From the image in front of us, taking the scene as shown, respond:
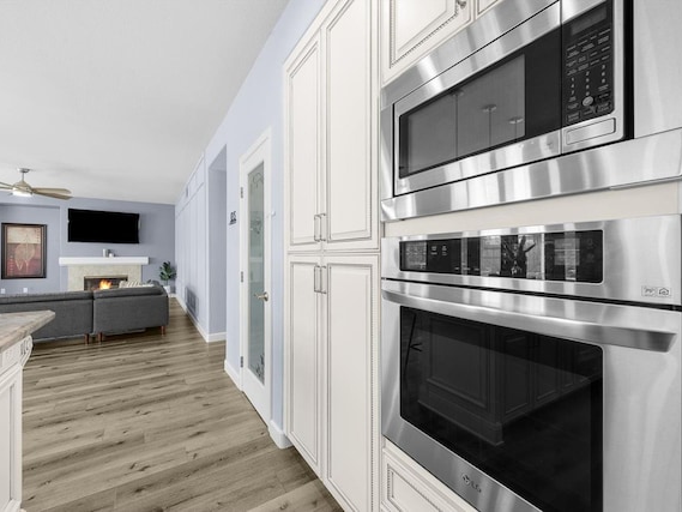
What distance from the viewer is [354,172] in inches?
52.4

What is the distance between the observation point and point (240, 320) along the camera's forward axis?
2.94 meters

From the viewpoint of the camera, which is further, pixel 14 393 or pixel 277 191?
pixel 277 191

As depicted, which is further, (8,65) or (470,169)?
(8,65)

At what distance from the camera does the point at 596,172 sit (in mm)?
605

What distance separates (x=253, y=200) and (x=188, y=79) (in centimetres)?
129

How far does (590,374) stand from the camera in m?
0.62

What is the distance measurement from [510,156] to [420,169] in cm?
30

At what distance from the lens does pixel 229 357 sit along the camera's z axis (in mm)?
3377

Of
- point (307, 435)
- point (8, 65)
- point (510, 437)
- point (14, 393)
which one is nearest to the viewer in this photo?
point (510, 437)

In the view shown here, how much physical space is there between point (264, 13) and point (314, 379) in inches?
89.6

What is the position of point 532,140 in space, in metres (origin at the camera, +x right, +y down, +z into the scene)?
(0.41, -0.24, 0.70)

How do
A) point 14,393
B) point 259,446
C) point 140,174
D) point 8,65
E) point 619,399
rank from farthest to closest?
point 140,174
point 8,65
point 259,446
point 14,393
point 619,399

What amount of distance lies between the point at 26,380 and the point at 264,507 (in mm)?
3029

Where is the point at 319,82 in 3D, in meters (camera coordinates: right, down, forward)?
(-0.10, -0.84, 1.61)

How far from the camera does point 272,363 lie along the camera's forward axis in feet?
7.17

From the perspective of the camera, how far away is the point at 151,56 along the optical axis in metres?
2.57

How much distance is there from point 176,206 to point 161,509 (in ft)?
28.5

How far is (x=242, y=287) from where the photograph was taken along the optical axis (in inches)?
111

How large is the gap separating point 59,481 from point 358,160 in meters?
2.25

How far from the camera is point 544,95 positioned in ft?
2.25

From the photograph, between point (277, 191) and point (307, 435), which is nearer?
point (307, 435)

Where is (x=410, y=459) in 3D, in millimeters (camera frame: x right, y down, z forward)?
(224, 657, 1070)
